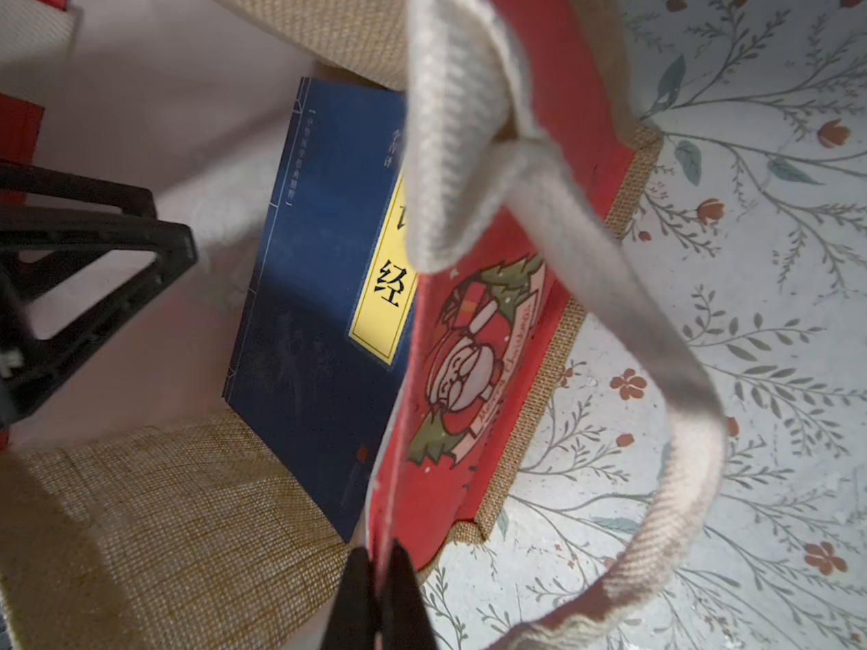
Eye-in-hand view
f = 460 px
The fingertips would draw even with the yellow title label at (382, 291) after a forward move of 5in.
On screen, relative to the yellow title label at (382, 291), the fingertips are lower.
